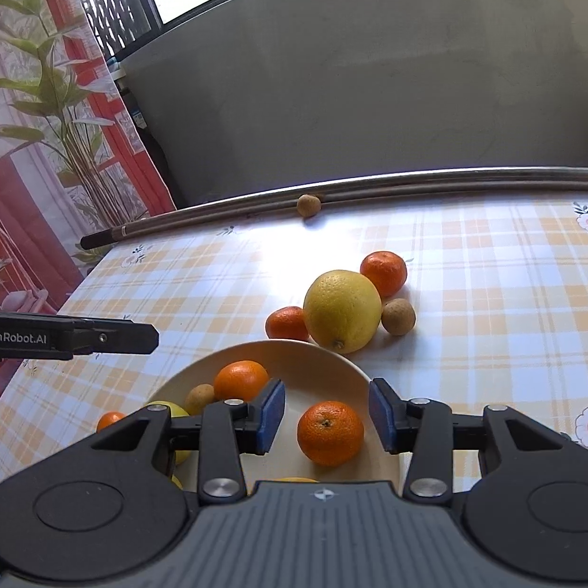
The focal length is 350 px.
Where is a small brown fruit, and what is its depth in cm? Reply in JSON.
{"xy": [398, 316], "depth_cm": 24.0}
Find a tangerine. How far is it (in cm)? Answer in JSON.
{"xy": [385, 270], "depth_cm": 27.0}
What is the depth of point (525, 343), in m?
0.21
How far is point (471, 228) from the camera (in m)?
0.32
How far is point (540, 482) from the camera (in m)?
0.05
